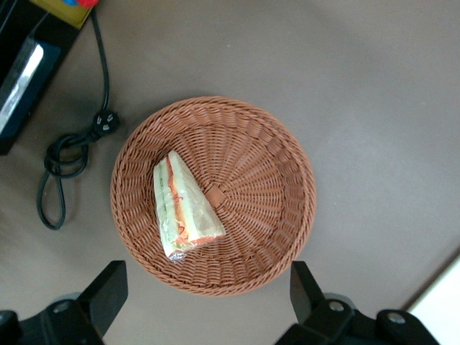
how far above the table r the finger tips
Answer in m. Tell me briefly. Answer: To bring its tips level with the table, the hand must descend 0.285 m.
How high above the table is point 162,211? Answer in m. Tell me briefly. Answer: Point 162,211 is 0.092 m above the table.
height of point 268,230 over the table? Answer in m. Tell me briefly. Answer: Relative to the table, the height of point 268,230 is 0.016 m.
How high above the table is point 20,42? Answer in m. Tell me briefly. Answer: Point 20,42 is 0.097 m above the table.
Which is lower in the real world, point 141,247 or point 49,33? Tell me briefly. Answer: Of point 141,247 and point 49,33, point 141,247 is lower.
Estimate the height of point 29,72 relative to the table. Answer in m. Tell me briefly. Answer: Point 29,72 is 0.100 m above the table.
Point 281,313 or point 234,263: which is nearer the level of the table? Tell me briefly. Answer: Of point 281,313 and point 234,263, point 281,313 is lower.
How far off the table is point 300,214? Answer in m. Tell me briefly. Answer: Point 300,214 is 0.050 m above the table.
